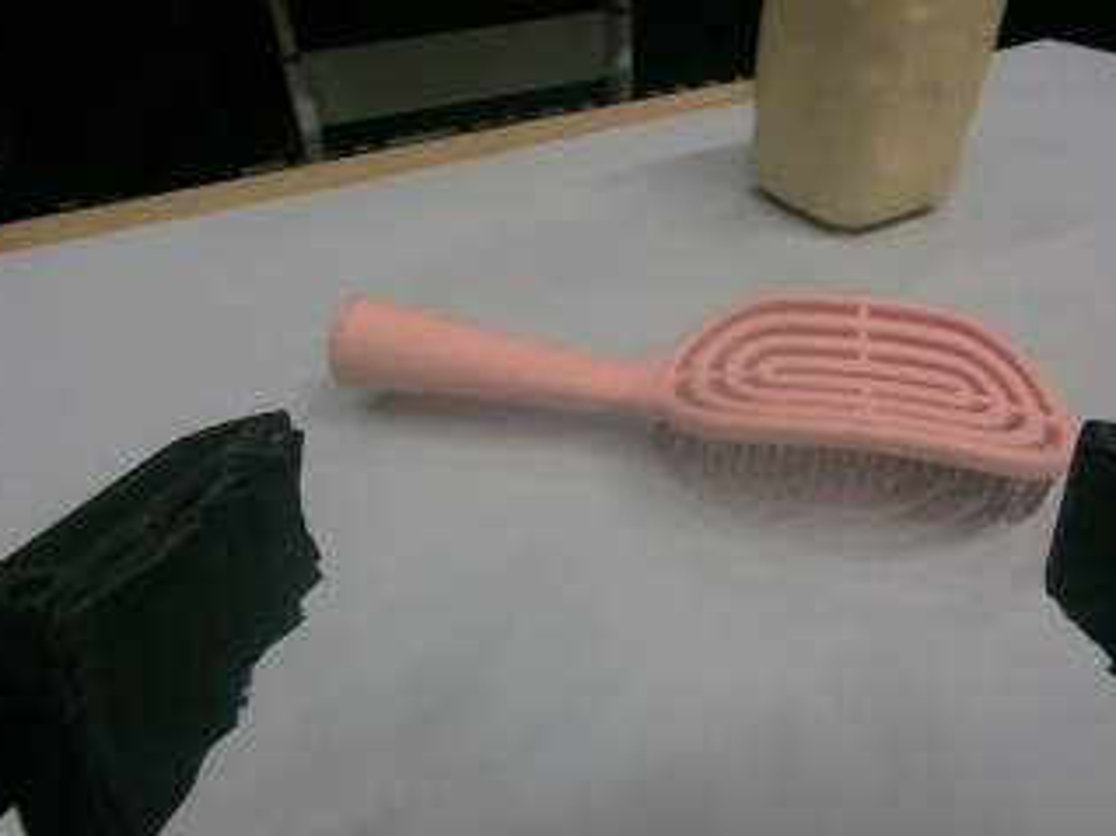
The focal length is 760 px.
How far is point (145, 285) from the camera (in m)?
0.335
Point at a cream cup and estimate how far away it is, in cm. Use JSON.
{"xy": [876, 106], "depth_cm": 31.7}
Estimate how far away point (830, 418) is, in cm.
19.8
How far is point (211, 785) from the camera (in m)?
0.163
